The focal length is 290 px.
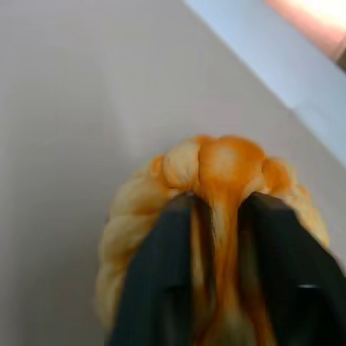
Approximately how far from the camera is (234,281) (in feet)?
0.248

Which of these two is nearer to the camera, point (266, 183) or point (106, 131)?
point (266, 183)

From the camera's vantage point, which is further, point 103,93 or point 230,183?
point 103,93

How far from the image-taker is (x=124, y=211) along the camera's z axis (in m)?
0.099

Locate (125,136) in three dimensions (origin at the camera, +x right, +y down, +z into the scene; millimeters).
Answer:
(-25, -20, 155)

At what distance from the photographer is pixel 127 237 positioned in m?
0.091

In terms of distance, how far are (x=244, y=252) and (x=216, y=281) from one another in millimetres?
12

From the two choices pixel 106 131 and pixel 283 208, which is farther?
pixel 106 131

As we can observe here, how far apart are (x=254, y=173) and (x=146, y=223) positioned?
0.038 meters

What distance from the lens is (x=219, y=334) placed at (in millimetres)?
71

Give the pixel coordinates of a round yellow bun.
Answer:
(217, 162)

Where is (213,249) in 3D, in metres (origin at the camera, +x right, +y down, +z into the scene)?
(0.011, 0.021, 0.079)

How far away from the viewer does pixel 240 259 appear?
0.079 meters

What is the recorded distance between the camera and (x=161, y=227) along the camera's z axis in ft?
0.238

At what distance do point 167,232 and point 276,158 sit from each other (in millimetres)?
55

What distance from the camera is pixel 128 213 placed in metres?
0.098

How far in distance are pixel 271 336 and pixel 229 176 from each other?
0.148ft

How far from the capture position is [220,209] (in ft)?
0.276
